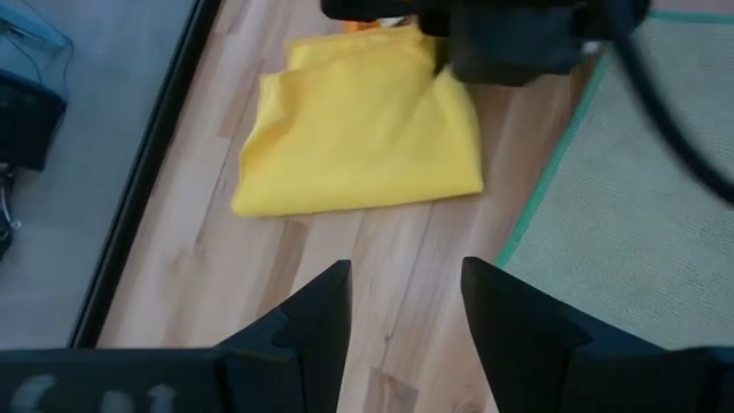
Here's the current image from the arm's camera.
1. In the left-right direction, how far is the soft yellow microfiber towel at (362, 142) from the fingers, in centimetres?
1.7 centimetres to the left
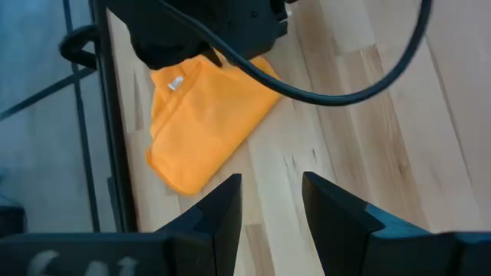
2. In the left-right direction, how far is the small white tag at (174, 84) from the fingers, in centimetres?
11.7 centimetres to the left
